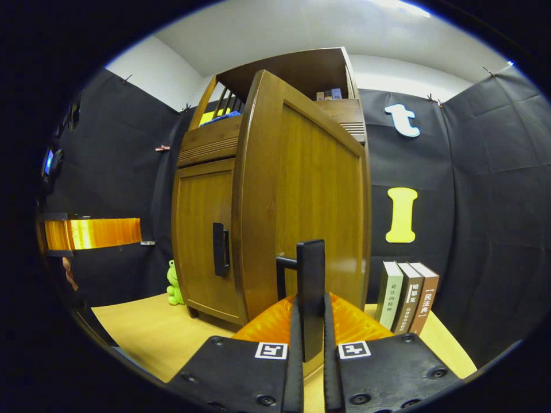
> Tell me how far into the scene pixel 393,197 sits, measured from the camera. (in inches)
32.0
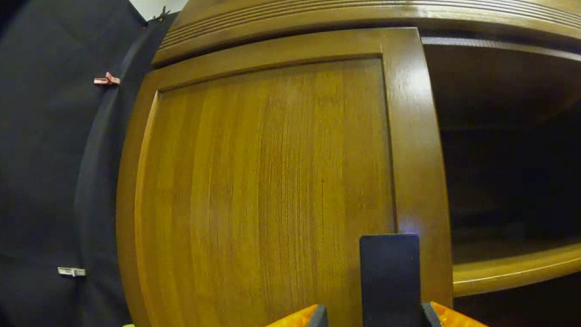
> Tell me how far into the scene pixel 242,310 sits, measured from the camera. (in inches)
6.8
